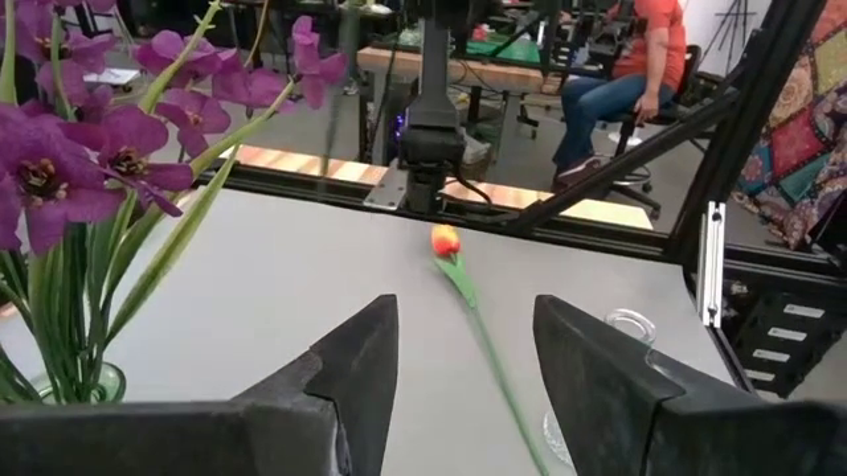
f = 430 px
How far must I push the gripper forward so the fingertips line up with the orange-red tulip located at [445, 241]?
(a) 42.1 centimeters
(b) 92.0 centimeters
(a)
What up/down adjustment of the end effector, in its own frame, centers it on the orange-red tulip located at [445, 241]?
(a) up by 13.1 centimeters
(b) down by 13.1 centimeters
(b)
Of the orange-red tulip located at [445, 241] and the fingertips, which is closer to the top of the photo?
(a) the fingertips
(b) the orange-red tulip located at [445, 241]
(b)
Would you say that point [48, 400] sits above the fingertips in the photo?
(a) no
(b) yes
(a)
